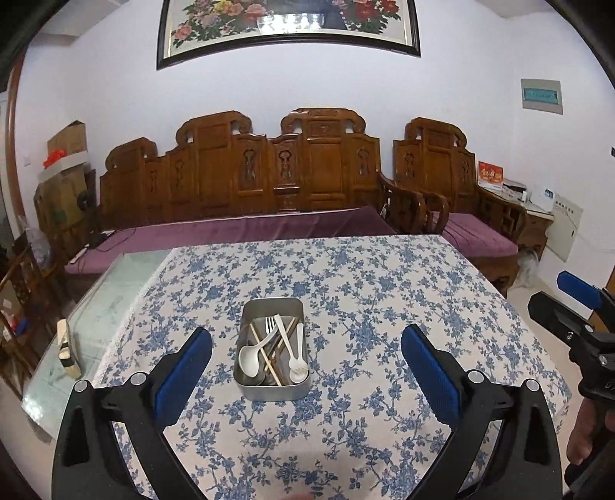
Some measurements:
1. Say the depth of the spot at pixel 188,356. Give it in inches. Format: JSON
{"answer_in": 3.5}
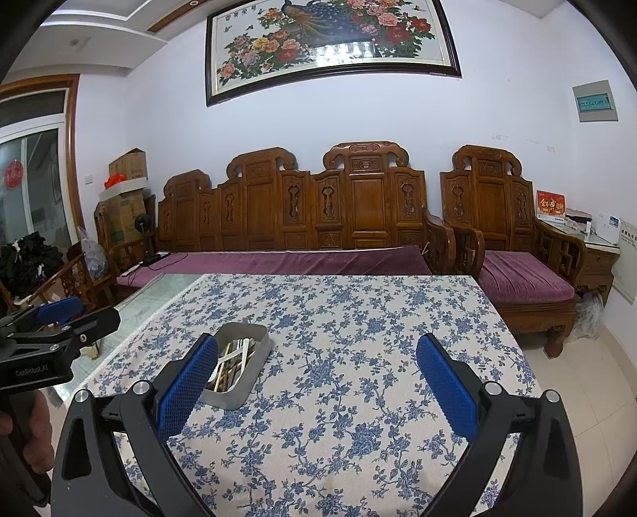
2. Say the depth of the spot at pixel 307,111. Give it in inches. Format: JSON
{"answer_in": 53.3}
